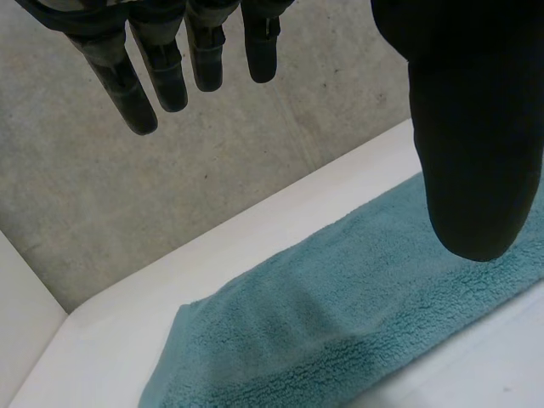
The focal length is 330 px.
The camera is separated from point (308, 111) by 698 mm.
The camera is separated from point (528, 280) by 210 mm.
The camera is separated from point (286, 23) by 656 mm.
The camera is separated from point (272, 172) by 700 mm.
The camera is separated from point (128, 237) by 646 mm.
